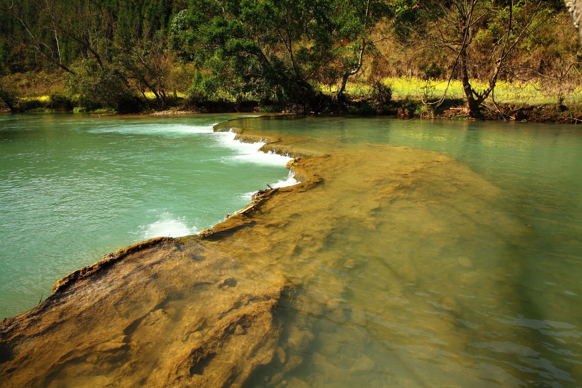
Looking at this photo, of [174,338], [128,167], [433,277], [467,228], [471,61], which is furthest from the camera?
[471,61]

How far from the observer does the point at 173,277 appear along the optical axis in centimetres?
298

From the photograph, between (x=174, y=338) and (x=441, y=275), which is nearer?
(x=174, y=338)

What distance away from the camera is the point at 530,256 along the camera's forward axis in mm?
3299

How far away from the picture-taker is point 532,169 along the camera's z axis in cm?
662

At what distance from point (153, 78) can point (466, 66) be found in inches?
823

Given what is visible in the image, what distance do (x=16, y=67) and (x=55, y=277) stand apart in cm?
5305

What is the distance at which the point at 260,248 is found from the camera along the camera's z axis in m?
3.45

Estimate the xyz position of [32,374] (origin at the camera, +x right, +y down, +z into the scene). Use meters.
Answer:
(-1.60, 1.12, 2.02)

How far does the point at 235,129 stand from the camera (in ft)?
42.2

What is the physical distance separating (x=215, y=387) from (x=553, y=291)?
9.24ft

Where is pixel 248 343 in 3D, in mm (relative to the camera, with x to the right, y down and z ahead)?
(-290, 1030, 2248)

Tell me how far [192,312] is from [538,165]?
24.9 feet

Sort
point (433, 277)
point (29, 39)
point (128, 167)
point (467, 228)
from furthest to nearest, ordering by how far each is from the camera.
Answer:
1. point (29, 39)
2. point (128, 167)
3. point (467, 228)
4. point (433, 277)

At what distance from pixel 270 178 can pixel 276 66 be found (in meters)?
15.1

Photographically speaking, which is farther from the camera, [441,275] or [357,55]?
[357,55]

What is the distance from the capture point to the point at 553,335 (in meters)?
2.31

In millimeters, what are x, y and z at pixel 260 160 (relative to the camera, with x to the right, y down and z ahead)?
(-781, -856, 8445)

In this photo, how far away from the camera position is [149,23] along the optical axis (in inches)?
1505

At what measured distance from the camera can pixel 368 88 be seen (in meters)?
20.6

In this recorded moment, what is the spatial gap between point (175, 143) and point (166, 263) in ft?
28.5

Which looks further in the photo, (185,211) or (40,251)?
(185,211)

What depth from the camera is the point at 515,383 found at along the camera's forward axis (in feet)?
6.41
